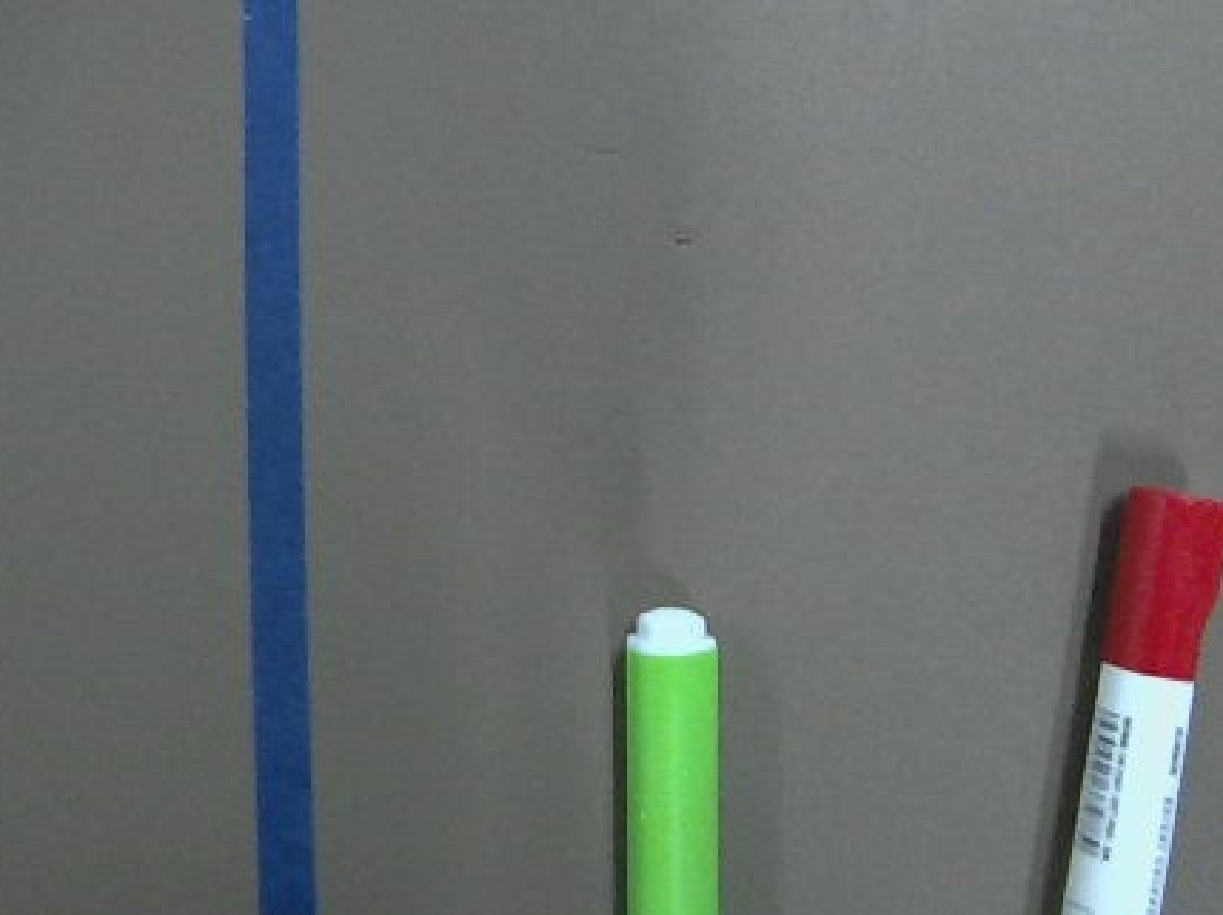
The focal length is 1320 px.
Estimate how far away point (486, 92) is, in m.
0.241
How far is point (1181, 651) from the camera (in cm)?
22.0
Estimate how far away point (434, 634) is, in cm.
23.4
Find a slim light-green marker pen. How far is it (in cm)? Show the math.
Position in the image: (671, 816)
Edges: (625, 803), (719, 803)
Size in the image = 719 - 625 = 94 px
Real size ≈ 1.6 cm
Depth = focal length * real size / size in the image = 1320 * 1.6 / 94 = 22.5 cm
